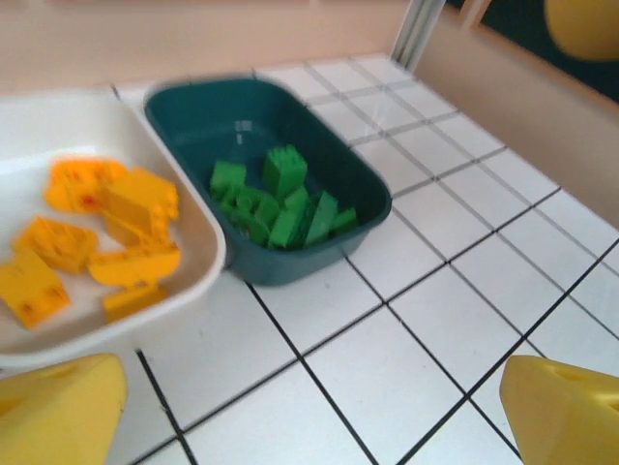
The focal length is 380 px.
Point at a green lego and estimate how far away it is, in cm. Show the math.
Pixel: (284, 170)
Opposite edges: (264, 182), (302, 157)
Size in pixels = √((302 − 264)² + (182 − 157)²) = 45 px
Physical size ≈ 4.8 cm
Depth = focal length × physical size / size in pixels = 380 × 4.8 / 45 = 40.5 cm
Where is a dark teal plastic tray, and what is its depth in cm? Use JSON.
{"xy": [230, 120], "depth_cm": 45.2}
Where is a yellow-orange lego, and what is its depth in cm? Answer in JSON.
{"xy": [65, 246], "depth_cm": 28.9}
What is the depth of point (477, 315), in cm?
36.8
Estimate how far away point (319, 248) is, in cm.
29.0
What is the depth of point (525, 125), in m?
0.624
